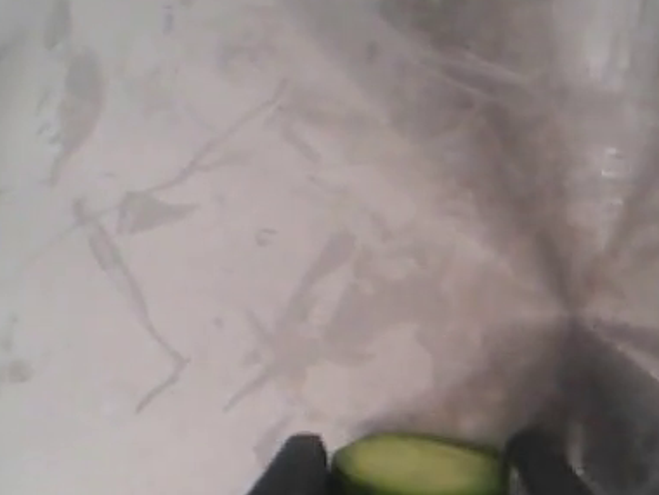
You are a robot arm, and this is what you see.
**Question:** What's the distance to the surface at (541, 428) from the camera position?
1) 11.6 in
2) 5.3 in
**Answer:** 2) 5.3 in

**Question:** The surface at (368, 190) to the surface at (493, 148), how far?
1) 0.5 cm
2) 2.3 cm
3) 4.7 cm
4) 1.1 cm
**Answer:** 2) 2.3 cm

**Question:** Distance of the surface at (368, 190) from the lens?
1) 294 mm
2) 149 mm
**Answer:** 2) 149 mm

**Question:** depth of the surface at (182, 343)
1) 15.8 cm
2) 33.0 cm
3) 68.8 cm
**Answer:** 1) 15.8 cm

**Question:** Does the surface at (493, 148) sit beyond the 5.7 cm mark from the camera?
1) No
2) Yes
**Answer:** 2) Yes

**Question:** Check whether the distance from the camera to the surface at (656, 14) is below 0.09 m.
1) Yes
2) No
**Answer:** 2) No

